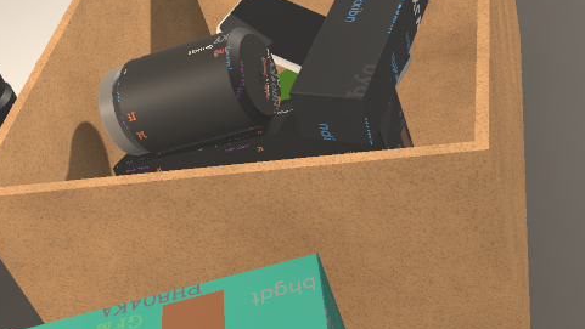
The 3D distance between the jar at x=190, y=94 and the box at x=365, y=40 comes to 12.0cm.
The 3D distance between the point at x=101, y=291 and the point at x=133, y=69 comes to 15.6cm.
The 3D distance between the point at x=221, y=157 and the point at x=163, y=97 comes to 6.1cm.
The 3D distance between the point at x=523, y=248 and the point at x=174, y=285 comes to 24.5cm.
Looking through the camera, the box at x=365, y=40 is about 63.4cm away.
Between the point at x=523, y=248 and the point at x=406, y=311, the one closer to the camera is the point at x=406, y=311.
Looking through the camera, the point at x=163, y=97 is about 66.3cm away.
